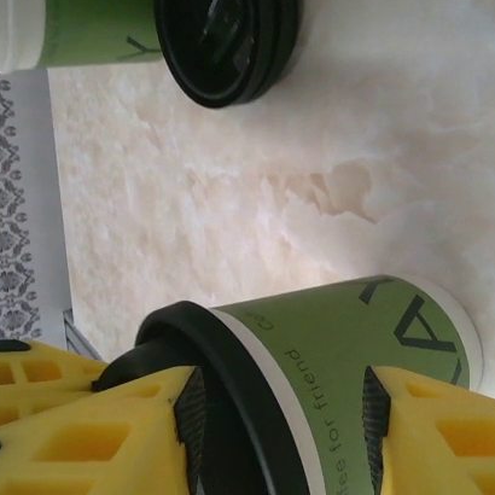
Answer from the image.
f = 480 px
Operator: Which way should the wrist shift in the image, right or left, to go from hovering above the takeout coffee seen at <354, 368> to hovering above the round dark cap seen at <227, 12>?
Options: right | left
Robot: left
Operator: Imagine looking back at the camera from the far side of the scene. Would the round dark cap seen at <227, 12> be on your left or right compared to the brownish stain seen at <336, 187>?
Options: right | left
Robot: right
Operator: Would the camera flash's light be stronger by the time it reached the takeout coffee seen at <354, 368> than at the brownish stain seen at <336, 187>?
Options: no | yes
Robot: yes
